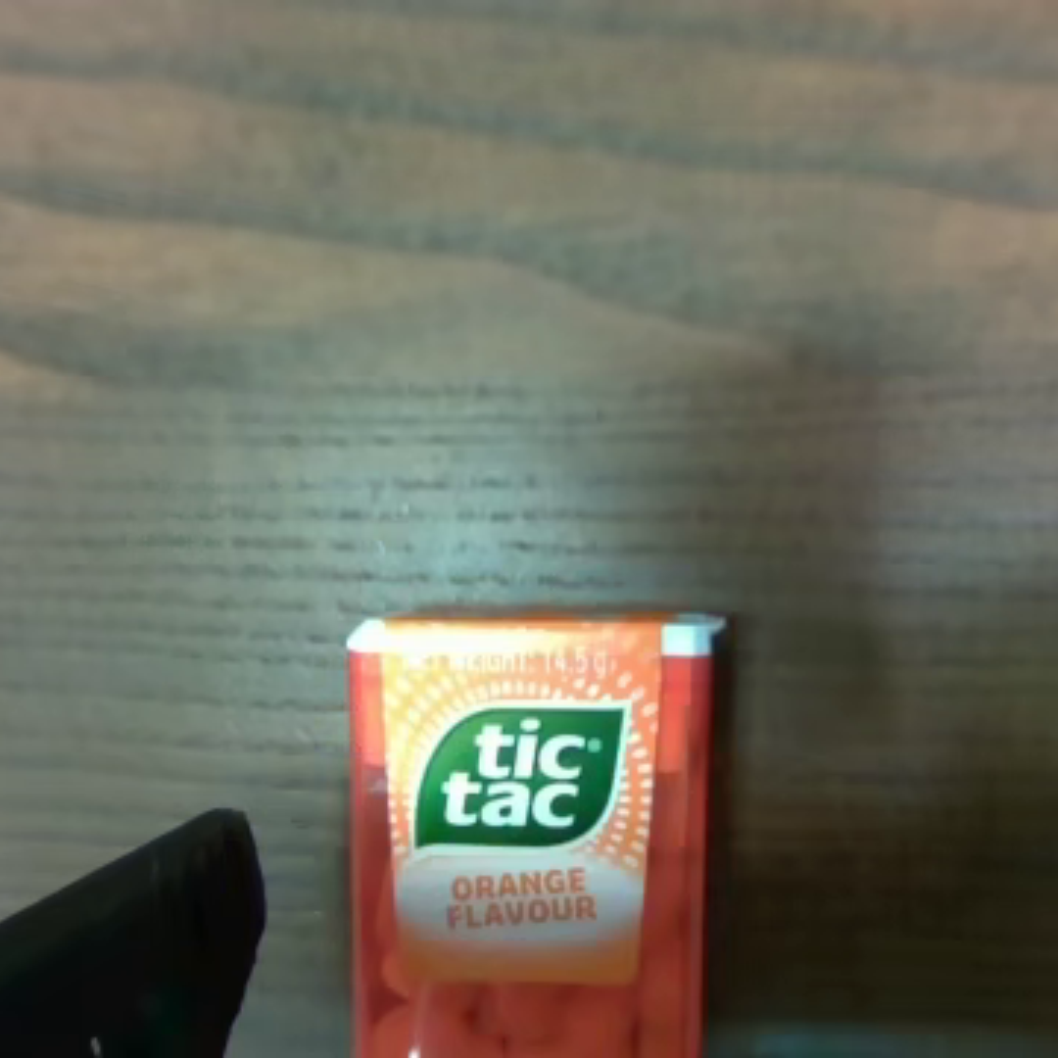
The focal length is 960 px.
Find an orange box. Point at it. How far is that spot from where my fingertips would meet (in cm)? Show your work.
Where the fingertips would meet: pixel (672, 884), depth ≈ 9.6 cm
Orange box: pixel (530, 718), depth ≈ 9.8 cm
Forward = object depth - fingertip depth = 9.8 - 9.6 = 0.2 cm
Right of the fingertips ≈ -1.5 cm
Down from the fingertips ≈ -1.7 cm
Total distance = √(forward² + right² + down²) = √(0.2² + (-1.5)² + (-1.7)²) = 2.3 cm
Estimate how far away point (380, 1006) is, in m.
0.098
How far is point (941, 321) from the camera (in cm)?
11.2
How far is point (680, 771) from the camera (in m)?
0.097
